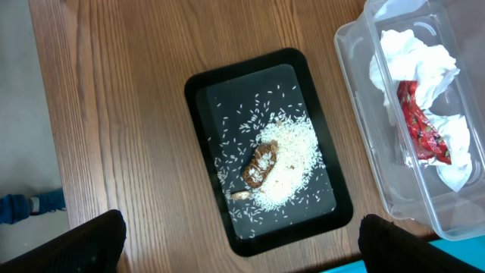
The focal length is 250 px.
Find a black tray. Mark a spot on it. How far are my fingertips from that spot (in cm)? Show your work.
Where the fingertips would meet: at (241, 224), depth ≈ 9.5 cm
Black tray: at (221, 89), depth ≈ 39.5 cm
Forward = object depth - fingertip depth = 39.5 - 9.5 = 30.0 cm
Right of the fingertips ≈ -3.4 cm
Down from the fingertips ≈ -11.0 cm
Distance = sqrt(forward^2 + right^2 + down^2) = sqrt(30.0^2 + (-3.4)^2 + (-11.0)^2) = 32.1 cm
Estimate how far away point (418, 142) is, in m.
0.361
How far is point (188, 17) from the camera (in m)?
0.403
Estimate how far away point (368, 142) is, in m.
0.395
